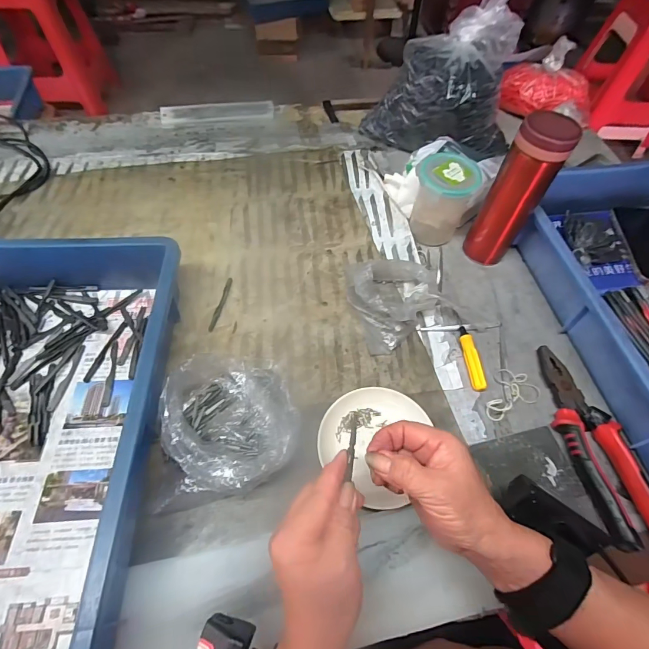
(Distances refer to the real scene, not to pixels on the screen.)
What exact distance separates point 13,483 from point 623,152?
8.672 ft

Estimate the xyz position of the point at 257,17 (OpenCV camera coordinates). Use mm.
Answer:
(-332, -1507, 1938)

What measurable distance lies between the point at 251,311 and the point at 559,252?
0.385m

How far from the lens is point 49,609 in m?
0.305

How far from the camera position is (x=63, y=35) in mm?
1540

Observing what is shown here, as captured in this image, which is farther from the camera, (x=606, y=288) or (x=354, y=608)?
(x=606, y=288)

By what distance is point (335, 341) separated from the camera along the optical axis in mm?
470

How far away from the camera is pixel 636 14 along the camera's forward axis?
5.171 feet

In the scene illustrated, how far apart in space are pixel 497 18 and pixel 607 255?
0.376 m

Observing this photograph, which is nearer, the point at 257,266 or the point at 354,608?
the point at 354,608

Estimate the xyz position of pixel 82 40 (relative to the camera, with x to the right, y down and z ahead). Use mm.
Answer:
(-1039, -1218, 1689)

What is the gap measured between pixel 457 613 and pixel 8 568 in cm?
38.4

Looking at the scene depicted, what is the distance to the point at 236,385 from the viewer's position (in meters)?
0.405

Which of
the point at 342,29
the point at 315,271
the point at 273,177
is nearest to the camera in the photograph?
the point at 315,271

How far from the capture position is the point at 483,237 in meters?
0.532

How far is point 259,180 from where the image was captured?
61.8 cm

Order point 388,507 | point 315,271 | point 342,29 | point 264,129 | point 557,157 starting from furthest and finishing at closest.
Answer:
point 342,29
point 264,129
point 315,271
point 557,157
point 388,507

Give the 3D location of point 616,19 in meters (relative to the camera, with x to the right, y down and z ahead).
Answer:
(1.242, -1.293, 1.669)

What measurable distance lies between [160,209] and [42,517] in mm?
414

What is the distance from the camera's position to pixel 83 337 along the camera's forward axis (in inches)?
17.55

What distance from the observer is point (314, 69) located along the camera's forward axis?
2269 millimetres

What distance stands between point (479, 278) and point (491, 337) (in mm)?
102
